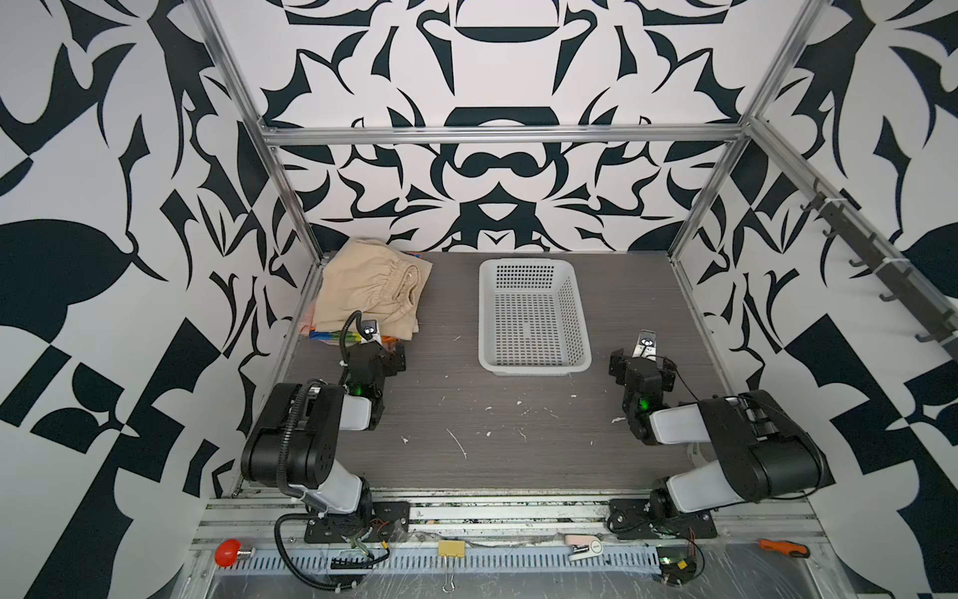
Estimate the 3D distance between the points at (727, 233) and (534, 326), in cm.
58.8
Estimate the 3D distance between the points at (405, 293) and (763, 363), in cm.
89.1
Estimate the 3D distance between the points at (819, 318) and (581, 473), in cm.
57.3
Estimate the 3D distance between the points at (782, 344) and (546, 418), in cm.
55.2
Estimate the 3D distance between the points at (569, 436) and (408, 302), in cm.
49.8
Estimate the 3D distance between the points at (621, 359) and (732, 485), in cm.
39.7
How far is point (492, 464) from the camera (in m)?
0.830
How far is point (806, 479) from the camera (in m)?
0.444
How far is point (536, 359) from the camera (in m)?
0.991
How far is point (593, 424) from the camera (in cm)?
88.6
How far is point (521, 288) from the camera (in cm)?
113.4
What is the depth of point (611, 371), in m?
0.911
